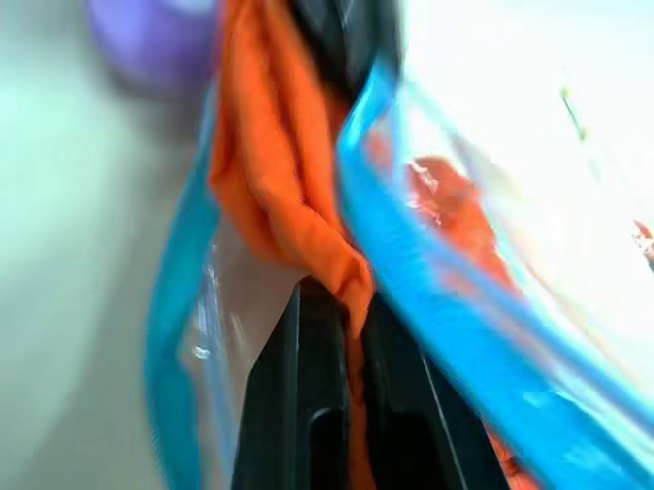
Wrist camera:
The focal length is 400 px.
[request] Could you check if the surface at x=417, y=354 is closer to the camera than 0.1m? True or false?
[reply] true
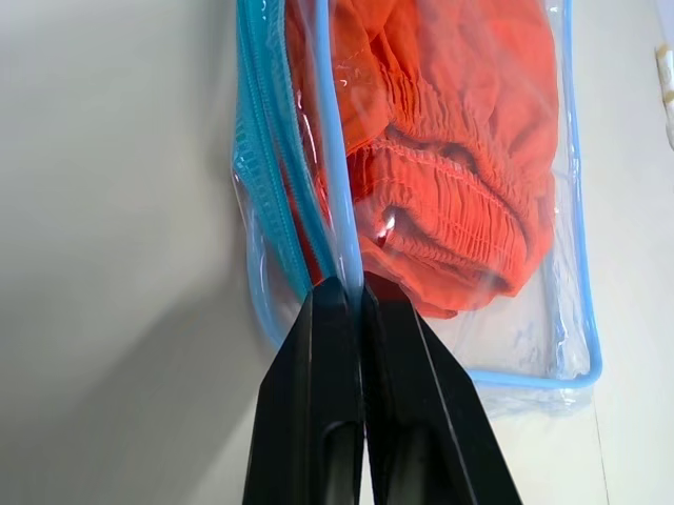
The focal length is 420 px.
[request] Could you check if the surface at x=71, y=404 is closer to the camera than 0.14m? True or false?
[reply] true
